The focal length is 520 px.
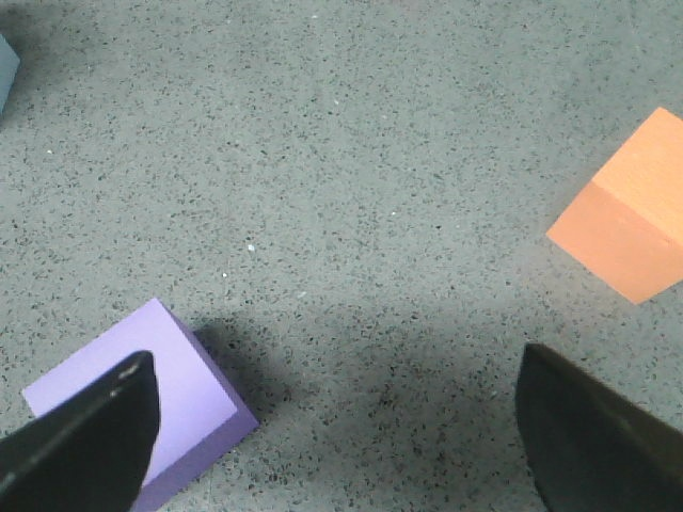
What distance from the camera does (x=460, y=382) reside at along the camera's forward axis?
26.7 cm

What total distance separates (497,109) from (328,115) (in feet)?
0.352

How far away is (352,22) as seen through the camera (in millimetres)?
361

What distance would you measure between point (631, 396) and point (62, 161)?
338 millimetres

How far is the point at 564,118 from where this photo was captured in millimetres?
331

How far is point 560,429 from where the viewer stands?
0.301 ft

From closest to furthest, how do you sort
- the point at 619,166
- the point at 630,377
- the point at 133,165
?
the point at 619,166 → the point at 630,377 → the point at 133,165

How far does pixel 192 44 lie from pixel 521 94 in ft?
0.713

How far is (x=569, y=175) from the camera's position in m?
0.315

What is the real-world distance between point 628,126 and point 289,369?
10.00 inches

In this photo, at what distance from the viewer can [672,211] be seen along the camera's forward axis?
0.775 ft

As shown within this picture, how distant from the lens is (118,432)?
8.7cm

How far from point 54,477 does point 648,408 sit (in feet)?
0.900

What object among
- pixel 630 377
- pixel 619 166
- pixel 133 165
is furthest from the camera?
pixel 133 165

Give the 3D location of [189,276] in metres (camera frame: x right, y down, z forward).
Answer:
(-0.081, 0.018, 0.287)

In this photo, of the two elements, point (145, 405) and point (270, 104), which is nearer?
point (145, 405)

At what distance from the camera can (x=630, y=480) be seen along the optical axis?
75mm

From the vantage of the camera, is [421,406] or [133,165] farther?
[133,165]

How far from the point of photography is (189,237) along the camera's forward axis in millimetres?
296

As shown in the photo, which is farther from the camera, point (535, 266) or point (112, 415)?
point (535, 266)

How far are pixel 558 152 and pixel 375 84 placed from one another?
12.1cm

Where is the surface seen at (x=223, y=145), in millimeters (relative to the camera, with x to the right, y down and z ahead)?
(-70, -60, 320)

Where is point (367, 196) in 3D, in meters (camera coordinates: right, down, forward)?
(0.017, -0.027, 0.308)
